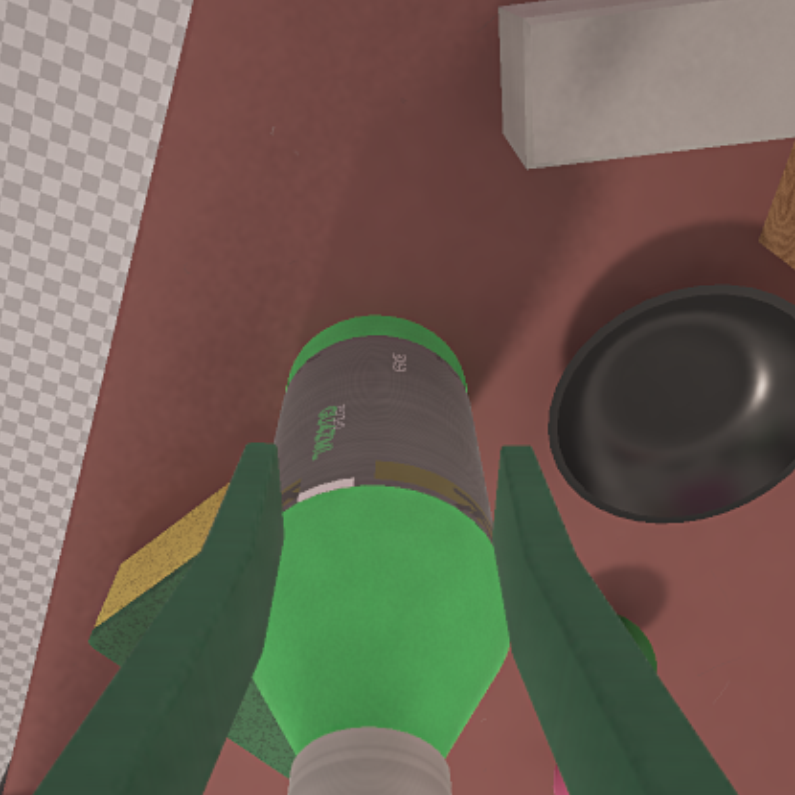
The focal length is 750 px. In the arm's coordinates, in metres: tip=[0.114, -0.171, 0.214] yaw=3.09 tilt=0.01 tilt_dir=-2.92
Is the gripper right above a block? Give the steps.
Block: pixel (730, 58)
Spot straight below the gripper: (386, 244)
Error right in the image ≈ 0.076 m
Error up in the image ≈ 0.059 m
Image right, in the arm's axes = (cos(yaw), sin(yaw)) = (cos(3.09), sin(3.09)) = (-0.999, 0.052)
Image up, in the arm's axes = (-sin(yaw), cos(yaw)) = (-0.052, -0.999)
Move = error right × image right + error up × image up = 0.076 × (-0.999, 0.052) + 0.059 × (-0.052, -0.999) = (-0.079, -0.055) m
Target = tip + move = (0.114, -0.171) + (-0.079, -0.055) = (0.035, -0.226) m
Distance to move = √((-0.079)² + (-0.055)²) = 0.096 m
Lined up (within 0.02 m)? 0.096 ≥ 0.02, so no
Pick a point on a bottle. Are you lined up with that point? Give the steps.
Bottle: pixel (380, 581)
Spot straight below the gripper: (386, 244)
Error right in the image ≈ -0.001 m
Error up in the image ≈ -0.030 m
Image right, in the arm's axes = (cos(yaw), sin(yaw)) = (cos(3.09), sin(3.09)) = (-0.999, 0.052)
Image up, in the arm's axes = (-sin(yaw), cos(yaw)) = (-0.052, -0.999)
Move = error right × image right + error up × image up = -0.001 × (-0.999, 0.052) + (-0.030) × (-0.052, -0.999) = (0.003, 0.030) m
Target = tip + move = (0.114, -0.171) + (0.003, 0.030) = (0.117, -0.141) m
Distance to move = √(0.003² + 0.030²) = 0.030 m
Lined up (within 0.02 m)? 0.030 ≥ 0.02, so no
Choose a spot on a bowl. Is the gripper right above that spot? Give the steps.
Bowl: pixel (692, 403)
Spot straight below the gripper: (386, 244)
Error right in the image ≈ 0.105 m
Error up in the image ≈ -0.056 m
Image right, in the arm's axes = (cos(yaw), sin(yaw)) = (cos(3.09), sin(3.09)) = (-0.999, 0.052)
Image up, in the arm's axes = (-sin(yaw), cos(yaw)) = (-0.052, -0.999)
Move = error right × image right + error up × image up = 0.105 × (-0.999, 0.052) + (-0.056) × (-0.052, -0.999) = (-0.102, 0.061) m
Target = tip + move = (0.114, -0.171) + (-0.102, 0.061) = (0.012, -0.110) m
Distance to move = √((-0.102)² + 0.061²) = 0.119 m
Lined up (within 0.02 m)? 0.119 ≥ 0.02, so no
